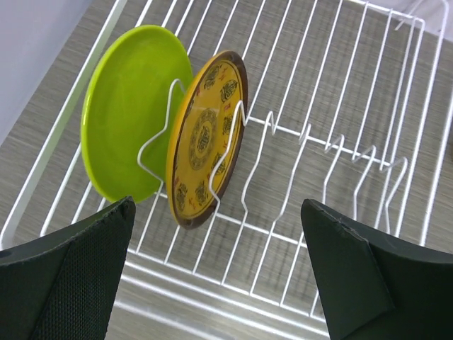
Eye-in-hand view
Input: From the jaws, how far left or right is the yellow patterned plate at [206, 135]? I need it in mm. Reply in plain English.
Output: Probably 14 mm left.
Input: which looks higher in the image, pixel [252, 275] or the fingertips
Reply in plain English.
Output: The fingertips are higher in the image.
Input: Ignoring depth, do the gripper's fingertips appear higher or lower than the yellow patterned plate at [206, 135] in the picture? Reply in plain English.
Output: The gripper's fingertips are lower in the picture.
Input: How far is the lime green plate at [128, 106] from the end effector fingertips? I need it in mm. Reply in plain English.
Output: Looks like 112 mm.
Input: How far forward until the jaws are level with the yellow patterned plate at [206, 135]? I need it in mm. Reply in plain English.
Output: 100 mm ahead.
